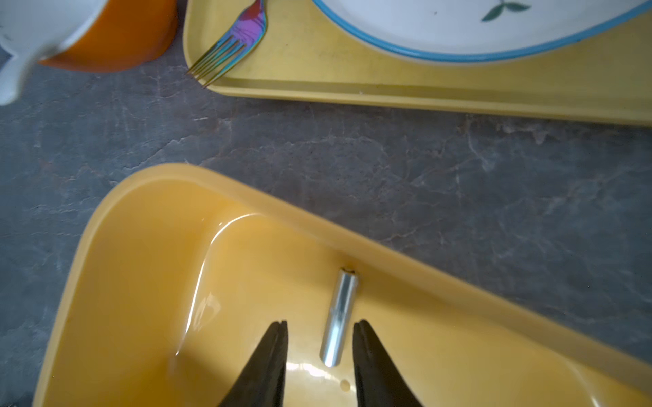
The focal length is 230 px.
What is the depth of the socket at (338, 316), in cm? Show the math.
True size ≈ 5.0 cm
Edge pixels: (327, 366), (350, 270)
Size in pixels = sqrt((350 - 327)^2 + (366 - 270)^2) = 99 px
Distance from the camera = focal length * true size / size in pixels = 230 * 5.0 / 99 = 11.6 cm
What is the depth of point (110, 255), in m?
0.100
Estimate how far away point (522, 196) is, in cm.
11.1
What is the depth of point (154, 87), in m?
0.170
